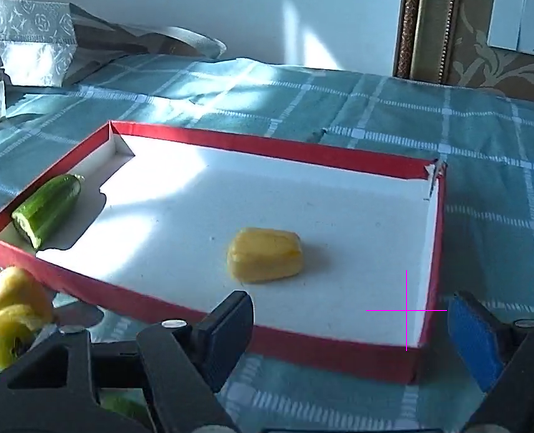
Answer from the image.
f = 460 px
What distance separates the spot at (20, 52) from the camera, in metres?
0.593 meters.
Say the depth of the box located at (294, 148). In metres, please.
0.392 meters.
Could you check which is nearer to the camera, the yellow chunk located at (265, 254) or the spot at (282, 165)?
The yellow chunk located at (265, 254).
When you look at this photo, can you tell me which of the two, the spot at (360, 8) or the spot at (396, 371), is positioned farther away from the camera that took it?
The spot at (360, 8).
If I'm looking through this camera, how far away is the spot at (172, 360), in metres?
0.083 meters.
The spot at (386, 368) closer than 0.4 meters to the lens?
Yes.
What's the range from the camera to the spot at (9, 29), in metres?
0.584 meters.
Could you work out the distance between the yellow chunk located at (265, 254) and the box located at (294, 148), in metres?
0.127 meters.
